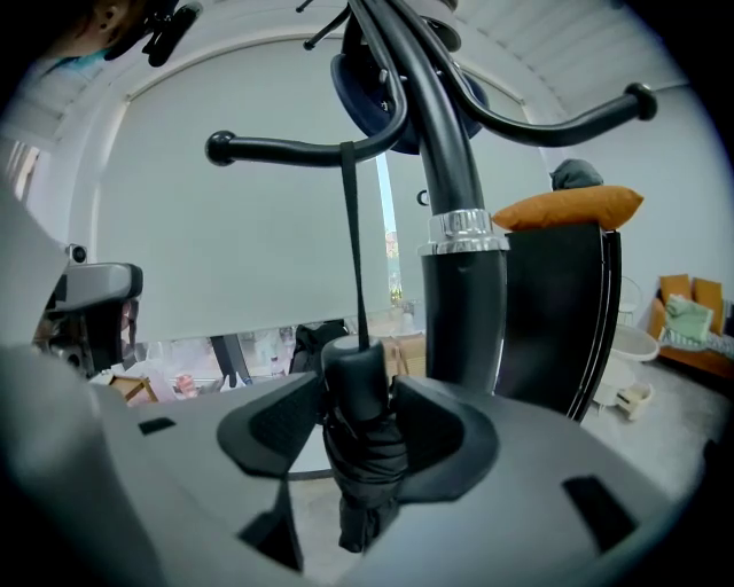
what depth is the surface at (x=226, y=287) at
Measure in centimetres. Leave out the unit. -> 60.7
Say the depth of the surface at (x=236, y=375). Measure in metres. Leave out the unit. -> 0.666
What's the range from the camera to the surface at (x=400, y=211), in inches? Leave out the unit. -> 27.5
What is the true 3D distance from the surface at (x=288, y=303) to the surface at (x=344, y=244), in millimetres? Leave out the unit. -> 328
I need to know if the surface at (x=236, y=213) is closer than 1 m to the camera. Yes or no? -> yes
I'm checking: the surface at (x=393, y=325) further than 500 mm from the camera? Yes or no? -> yes
